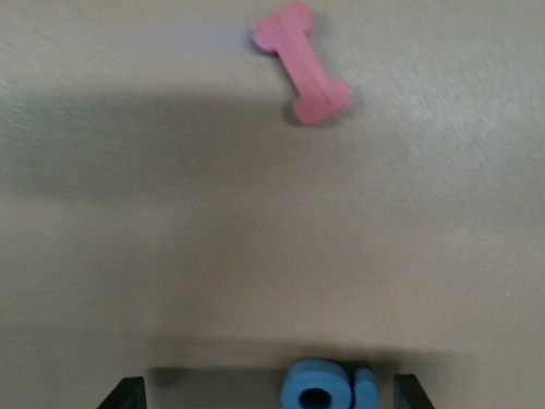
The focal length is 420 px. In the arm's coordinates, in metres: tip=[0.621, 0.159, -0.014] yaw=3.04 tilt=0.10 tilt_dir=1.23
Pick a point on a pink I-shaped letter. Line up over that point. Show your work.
Pink I-shaped letter: at (302, 63)
Going straight down, the gripper lands at: (271, 382)
Offset right in the image ~ 0.013 m
Offset up in the image ~ 0.114 m
Image right, in the arm's axes = (cos(yaw), sin(yaw)) = (cos(3.04), sin(3.04)) = (-0.995, 0.101)
Image up, in the arm's axes = (-sin(yaw), cos(yaw)) = (-0.101, -0.995)
Move = offset right * image right + offset up * image up = 0.013 * (-0.995, 0.101) + 0.114 * (-0.101, -0.995) = (-0.024, -0.112) m
New position = tip + move = (0.621, 0.159) + (-0.024, -0.112) = (0.597, 0.047) m
Length of the move = sqrt((-0.024)**2 + (-0.112)**2) = 0.115 m
Lined up before the move (within 0.02 m)? 0.115 >= 0.02, so no
